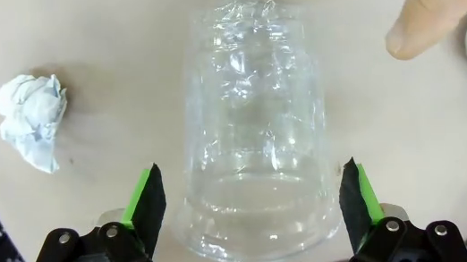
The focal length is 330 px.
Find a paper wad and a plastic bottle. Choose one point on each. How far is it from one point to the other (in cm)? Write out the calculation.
Paper wad: pixel (29, 120), depth ≈ 16.2 cm
Plastic bottle: pixel (257, 138), depth ≈ 19.6 cm
Difference in the image plane ≈ 13.3 cm
Depth difference = 19.6 - 16.2 = 3.4 cm
Distance = sqrt(difference in the image plane^2 + depth difference^2) = sqrt(13.3^2 + 3.4^2) = 13.7 cm
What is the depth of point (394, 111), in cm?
19.2
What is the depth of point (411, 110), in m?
0.191
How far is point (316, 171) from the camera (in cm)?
20.5
